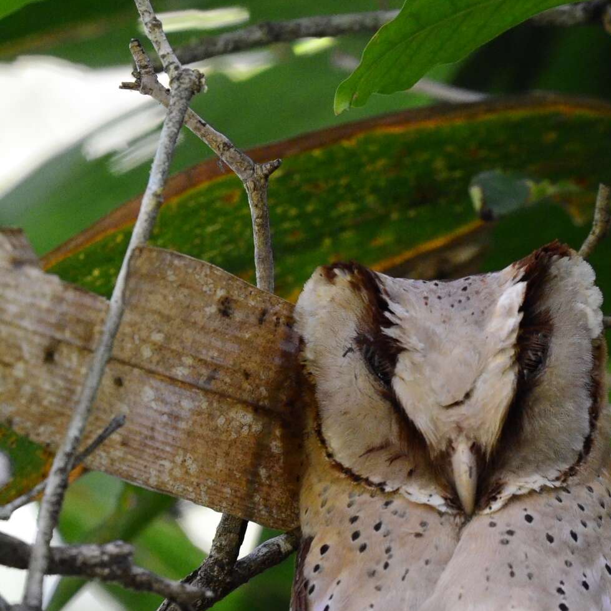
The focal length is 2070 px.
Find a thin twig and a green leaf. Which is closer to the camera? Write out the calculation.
Thin twig: pixel (107, 338), depth ≈ 53.8 cm
Green leaf: pixel (368, 187), depth ≈ 83.8 cm
Depths: 53.8 < 83.8
Closer to the camera: thin twig
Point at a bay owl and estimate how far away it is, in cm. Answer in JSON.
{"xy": [462, 600], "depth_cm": 63.3}
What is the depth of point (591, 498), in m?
0.673
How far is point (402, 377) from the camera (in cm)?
65.1
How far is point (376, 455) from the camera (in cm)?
66.0
